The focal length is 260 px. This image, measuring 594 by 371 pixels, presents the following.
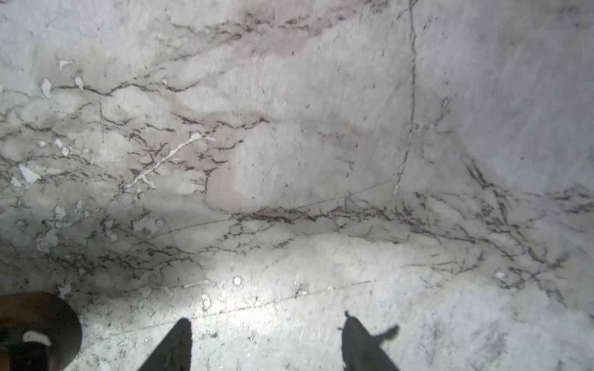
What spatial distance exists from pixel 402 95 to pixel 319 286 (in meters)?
0.107

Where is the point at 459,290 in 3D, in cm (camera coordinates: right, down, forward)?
(8.9, 5.5, 15.6)

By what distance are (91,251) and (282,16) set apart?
0.533 ft

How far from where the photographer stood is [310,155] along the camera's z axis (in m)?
0.142

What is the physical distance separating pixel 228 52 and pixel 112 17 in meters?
0.063

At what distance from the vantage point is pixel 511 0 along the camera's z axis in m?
0.142

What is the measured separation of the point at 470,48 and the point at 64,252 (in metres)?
0.246

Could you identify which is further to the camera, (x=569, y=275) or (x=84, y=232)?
(x=569, y=275)

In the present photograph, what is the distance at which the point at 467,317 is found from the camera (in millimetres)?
158

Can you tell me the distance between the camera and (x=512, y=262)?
0.513 feet

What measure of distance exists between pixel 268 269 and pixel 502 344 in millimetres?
139

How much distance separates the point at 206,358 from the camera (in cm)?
15.0

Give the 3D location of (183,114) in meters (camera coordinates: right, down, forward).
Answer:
(-0.062, -0.036, 0.135)

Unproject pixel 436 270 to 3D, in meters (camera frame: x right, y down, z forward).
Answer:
(0.076, 0.044, 0.154)

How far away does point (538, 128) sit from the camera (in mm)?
150

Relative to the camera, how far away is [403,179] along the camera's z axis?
0.483ft

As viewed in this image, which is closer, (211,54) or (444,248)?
(211,54)

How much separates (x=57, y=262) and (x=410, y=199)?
206mm

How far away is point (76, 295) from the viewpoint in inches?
5.51

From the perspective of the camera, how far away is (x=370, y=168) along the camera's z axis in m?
0.145

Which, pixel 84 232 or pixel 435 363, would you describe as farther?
pixel 435 363
